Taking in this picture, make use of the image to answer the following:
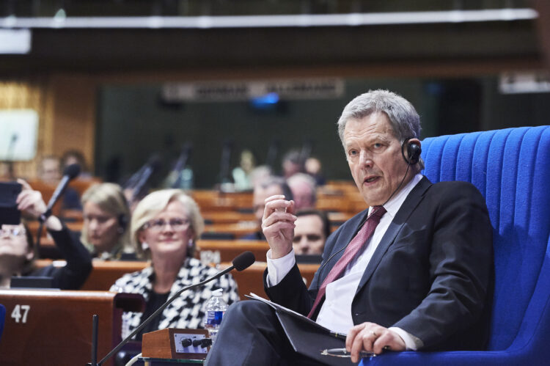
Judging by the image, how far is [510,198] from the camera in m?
3.76

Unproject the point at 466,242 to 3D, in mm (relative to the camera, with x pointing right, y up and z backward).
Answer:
(487, -151, -3457)

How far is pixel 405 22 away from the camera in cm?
1914

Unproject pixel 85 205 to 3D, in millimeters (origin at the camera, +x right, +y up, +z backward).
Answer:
(-1065, -128, -7625)

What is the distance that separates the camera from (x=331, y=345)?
344 cm

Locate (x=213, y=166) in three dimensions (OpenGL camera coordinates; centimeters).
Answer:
(-119, 33, -2641)

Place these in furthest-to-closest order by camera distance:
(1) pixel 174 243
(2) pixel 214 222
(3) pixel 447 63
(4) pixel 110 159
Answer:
(4) pixel 110 159 > (3) pixel 447 63 > (2) pixel 214 222 > (1) pixel 174 243

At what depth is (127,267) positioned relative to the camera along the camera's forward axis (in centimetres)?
619

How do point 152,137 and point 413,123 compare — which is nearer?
point 413,123

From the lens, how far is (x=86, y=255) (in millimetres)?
5875

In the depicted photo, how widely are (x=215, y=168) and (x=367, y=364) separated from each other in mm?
23332

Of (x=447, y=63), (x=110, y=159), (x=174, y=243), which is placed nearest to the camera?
(x=174, y=243)

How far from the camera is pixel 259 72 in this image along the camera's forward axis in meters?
21.2

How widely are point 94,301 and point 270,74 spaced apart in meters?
16.9

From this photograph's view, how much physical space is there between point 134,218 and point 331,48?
1366cm

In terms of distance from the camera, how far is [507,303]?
138 inches

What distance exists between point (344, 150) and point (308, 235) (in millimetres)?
2947

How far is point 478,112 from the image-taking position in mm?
22484

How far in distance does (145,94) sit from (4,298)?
69.3 ft

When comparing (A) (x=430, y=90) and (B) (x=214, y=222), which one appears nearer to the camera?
(B) (x=214, y=222)

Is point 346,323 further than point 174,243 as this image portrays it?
No

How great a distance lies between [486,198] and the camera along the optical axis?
3900 mm

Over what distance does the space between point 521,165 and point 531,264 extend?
0.35 metres
